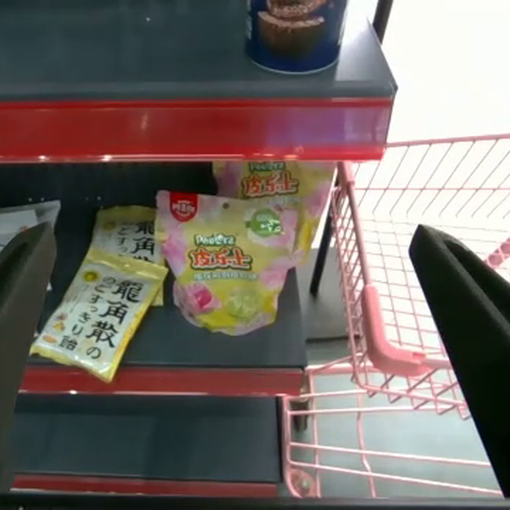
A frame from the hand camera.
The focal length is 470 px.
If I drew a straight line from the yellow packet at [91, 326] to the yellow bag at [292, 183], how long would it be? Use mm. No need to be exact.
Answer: 343 millimeters
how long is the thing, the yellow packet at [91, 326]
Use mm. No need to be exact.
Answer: close to 182 millimeters
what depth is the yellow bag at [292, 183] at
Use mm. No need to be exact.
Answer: It's roughly 650 millimeters from the lens.
